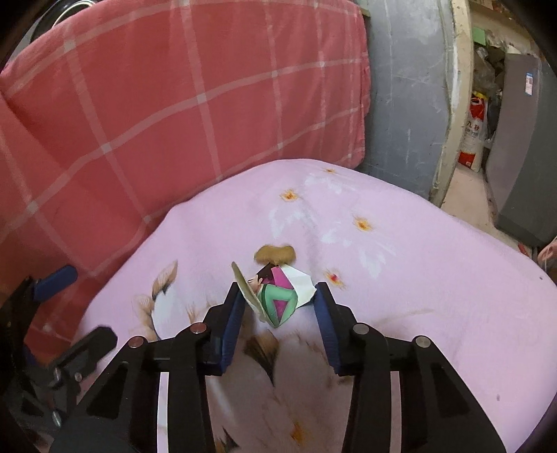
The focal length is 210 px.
the pink flowered bedsheet located at (417, 278) camera depth: 116 mm.
the small tan peanut-shaped scrap located at (274, 254) camera depth: 141 mm.
pixel (360, 348) camera depth: 68 mm.
the grey wall located at (400, 87) camera depth: 362 mm.
